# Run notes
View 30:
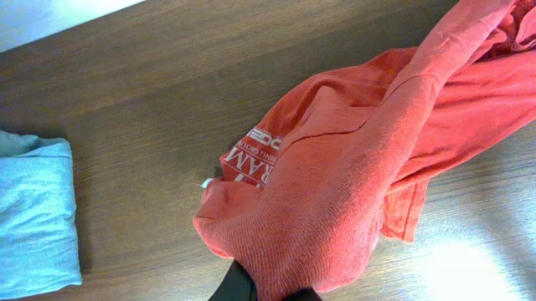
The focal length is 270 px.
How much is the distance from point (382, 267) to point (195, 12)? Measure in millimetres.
Roughly 470 millimetres.
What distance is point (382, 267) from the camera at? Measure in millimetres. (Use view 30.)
Roughly 376 millimetres.
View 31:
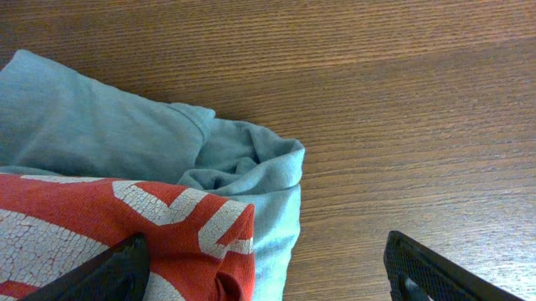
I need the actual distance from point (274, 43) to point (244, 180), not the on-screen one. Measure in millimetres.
Roughly 107 millimetres.
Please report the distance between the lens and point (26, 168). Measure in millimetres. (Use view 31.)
Roughly 124 millimetres.
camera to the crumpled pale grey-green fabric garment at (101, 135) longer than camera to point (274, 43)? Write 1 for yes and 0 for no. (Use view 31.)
0
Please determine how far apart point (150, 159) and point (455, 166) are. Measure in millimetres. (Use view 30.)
Roughly 441 millimetres.
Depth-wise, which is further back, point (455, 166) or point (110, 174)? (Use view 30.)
Point (110, 174).
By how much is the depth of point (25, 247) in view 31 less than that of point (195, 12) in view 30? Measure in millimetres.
334 millimetres.
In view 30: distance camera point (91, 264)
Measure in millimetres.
Roughly 424 millimetres.
